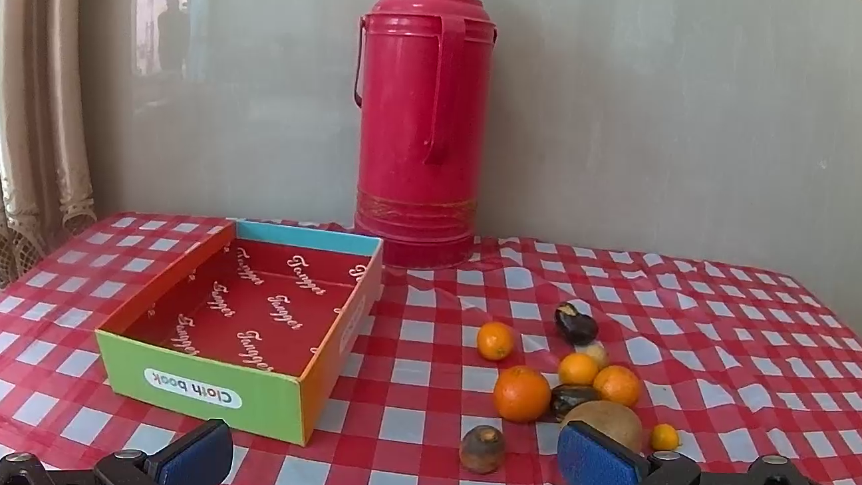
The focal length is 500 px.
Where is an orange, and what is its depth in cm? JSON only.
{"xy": [521, 392], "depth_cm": 33.8}
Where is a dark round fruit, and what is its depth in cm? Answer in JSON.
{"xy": [483, 444], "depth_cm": 30.3}
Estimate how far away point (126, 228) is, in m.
0.63
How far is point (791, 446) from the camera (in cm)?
31.2
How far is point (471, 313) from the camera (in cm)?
49.2
